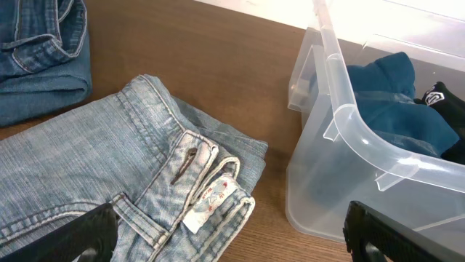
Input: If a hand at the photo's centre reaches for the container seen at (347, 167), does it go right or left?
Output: right
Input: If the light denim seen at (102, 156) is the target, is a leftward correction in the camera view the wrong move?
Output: no
